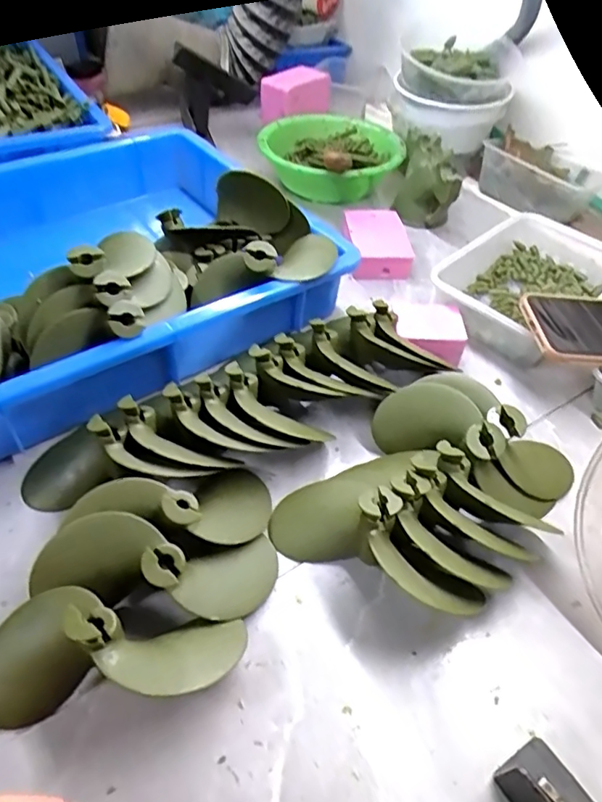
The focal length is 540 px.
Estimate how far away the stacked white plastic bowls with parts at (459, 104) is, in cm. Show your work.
Opposite edges: (393, 79), (506, 111)
True size ~ 16.1 cm
Size in pixels = sqrt((506 - 393)**2 + (111 - 79)**2) = 117 px
Depth = focal length * true size / size in pixels = 540 * 16.1 / 117 = 74.3 cm
